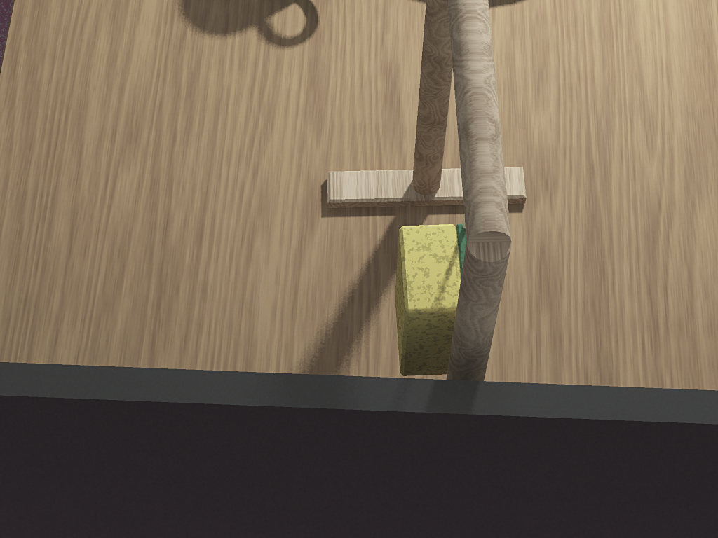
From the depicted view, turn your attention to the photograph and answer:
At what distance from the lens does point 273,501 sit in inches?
36.21

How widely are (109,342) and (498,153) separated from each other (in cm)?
46.3

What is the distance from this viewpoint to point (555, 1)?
1279 millimetres

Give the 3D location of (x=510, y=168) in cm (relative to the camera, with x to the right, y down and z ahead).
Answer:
(12.3, -8.2, 117.9)

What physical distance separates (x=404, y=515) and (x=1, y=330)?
374mm

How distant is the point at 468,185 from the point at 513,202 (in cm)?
43.6

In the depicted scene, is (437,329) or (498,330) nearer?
(437,329)

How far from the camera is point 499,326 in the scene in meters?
1.123

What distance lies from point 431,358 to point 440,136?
261mm

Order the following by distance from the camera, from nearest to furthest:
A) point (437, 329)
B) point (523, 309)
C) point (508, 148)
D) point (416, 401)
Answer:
1. point (416, 401)
2. point (437, 329)
3. point (523, 309)
4. point (508, 148)

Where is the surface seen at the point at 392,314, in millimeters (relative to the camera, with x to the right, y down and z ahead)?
(26, 35, 1128)

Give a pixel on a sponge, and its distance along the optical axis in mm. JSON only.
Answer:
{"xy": [428, 295], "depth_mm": 836}

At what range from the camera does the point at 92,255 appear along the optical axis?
3.775 ft

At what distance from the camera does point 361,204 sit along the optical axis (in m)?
1.169

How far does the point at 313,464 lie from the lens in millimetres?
860

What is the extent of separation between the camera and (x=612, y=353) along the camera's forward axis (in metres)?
1.113

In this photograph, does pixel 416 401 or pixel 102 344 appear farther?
pixel 102 344

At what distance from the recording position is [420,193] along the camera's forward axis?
1.166 m
